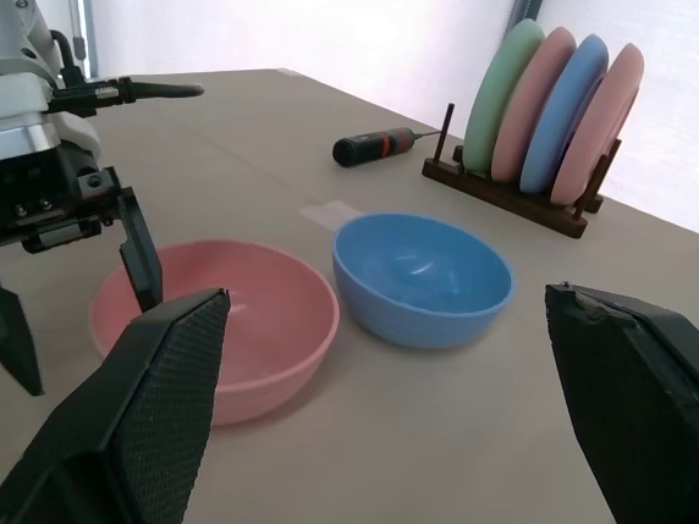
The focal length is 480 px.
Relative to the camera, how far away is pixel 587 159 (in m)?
0.51

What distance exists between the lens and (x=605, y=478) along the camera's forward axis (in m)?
0.08

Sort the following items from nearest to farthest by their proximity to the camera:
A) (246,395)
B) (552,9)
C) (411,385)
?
(246,395) < (411,385) < (552,9)

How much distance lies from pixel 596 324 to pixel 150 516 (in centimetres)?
7.3

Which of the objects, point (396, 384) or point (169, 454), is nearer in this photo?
point (169, 454)

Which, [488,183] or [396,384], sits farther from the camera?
[488,183]

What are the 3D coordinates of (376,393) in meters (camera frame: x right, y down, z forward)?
(0.017, 0.081, 0.299)

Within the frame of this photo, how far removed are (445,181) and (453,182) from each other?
11 mm

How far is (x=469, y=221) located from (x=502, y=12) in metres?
0.61

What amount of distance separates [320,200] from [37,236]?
0.32 metres

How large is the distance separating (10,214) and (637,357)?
0.772 feet

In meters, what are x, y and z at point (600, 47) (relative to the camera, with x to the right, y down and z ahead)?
(0.269, -0.231, 0.508)

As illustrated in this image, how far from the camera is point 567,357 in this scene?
0.299 ft

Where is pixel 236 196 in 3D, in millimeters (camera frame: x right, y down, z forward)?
(-114, -67, 486)

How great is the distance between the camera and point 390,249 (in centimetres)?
39.6

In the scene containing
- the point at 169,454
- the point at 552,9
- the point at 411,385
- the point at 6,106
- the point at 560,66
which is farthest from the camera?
the point at 552,9

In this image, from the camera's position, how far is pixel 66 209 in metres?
0.22

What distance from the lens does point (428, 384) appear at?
1.032 ft

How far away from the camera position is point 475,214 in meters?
0.55

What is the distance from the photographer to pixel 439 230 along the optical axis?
0.40 metres

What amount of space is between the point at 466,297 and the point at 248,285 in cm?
16.7

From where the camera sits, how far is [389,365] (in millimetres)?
322
